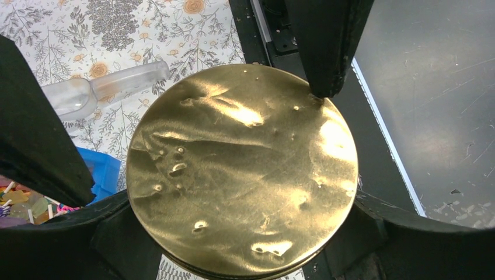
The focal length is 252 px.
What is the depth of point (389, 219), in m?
0.074
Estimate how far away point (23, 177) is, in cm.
5.8
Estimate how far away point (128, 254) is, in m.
0.088
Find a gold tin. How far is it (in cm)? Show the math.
Position in the image: (242, 175)
Edge pixels: (154, 101), (328, 239)
Apparent size = sqrt((328 - 154)^2 + (239 - 101)^2) = 222 px
Actual size ≈ 8.0 cm
Distance = focal length * actual size / apparent size = 252 * 8.0 / 222 = 9.1 cm
